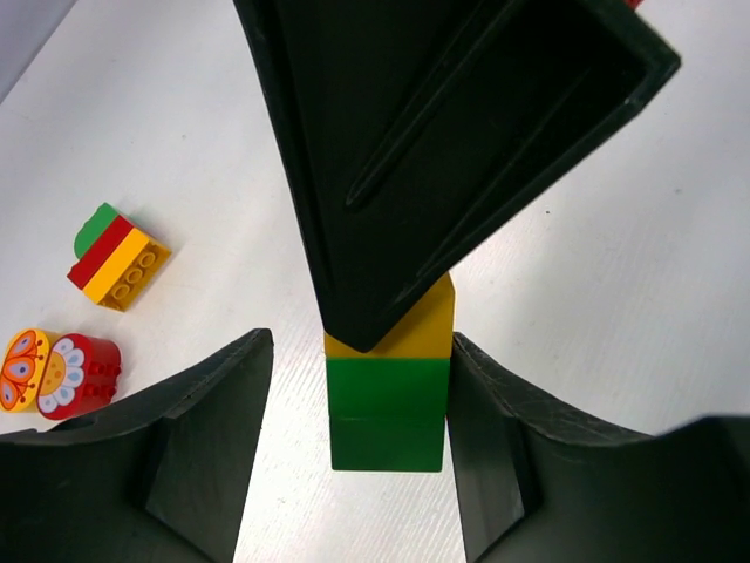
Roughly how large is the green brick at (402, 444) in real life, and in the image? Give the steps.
Actual size ≈ 3.1 cm
Opposite edges: (331, 444), (443, 444)
Size in the image = 443 − 331 = 112 px
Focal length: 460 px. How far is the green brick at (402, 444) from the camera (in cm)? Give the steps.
Distance from the camera = focal length × actual size ÷ size in the image = 460 × 3.1 ÷ 112 = 12.7 cm
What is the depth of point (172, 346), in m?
0.36
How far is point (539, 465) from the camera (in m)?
0.06
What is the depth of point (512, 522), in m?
0.08
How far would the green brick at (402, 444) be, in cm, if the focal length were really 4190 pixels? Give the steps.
Distance from the camera = focal length × actual size ÷ size in the image = 4190 × 3.1 ÷ 112 = 116.0 cm
